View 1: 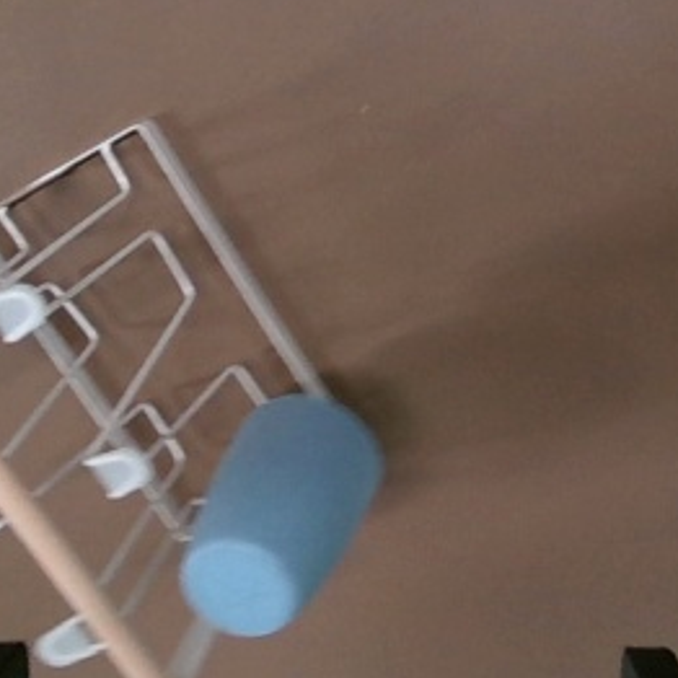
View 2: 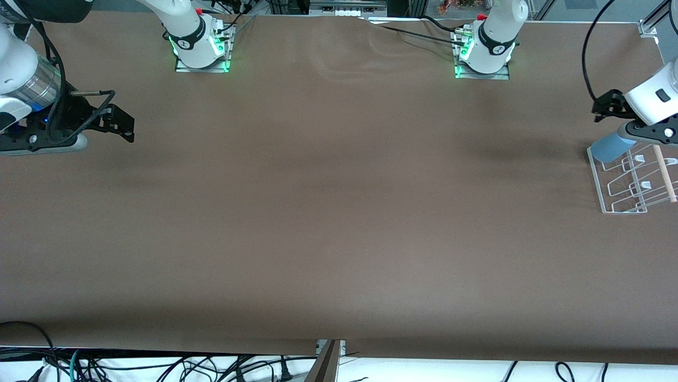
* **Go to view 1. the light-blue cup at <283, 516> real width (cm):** 7.1
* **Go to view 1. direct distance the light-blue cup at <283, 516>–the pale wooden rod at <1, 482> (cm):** 12.1
